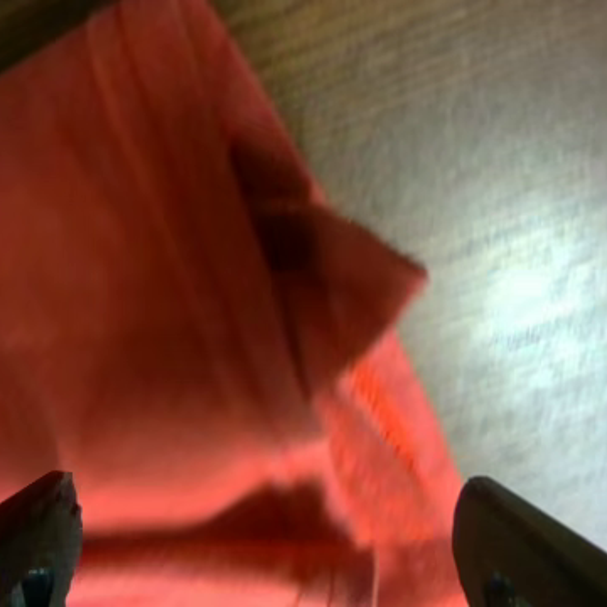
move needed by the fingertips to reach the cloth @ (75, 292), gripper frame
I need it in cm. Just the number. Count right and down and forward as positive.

[-3.5, -3.1, +2.1]

